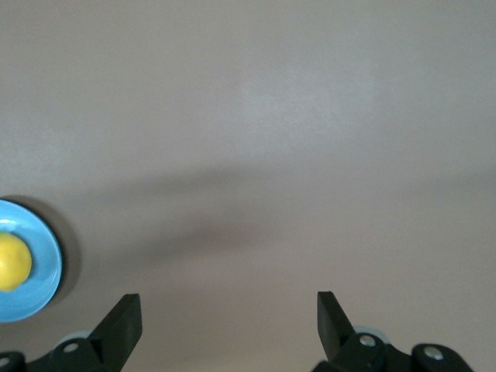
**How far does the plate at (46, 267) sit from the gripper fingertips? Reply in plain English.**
Measured at the fingertips, my distance to the plate at (46, 267) is 45cm.

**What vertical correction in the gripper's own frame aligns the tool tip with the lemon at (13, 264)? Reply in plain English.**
The up/down move of the end effector in its own frame that lines it up with the lemon at (13, 264) is 8cm down.

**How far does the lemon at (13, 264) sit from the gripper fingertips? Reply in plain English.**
Measured at the fingertips, my distance to the lemon at (13, 264) is 43cm.

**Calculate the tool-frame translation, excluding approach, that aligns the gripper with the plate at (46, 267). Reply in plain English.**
To center the plate at (46, 267) on the tool axis, the gripper moves 31cm left and 11cm down.

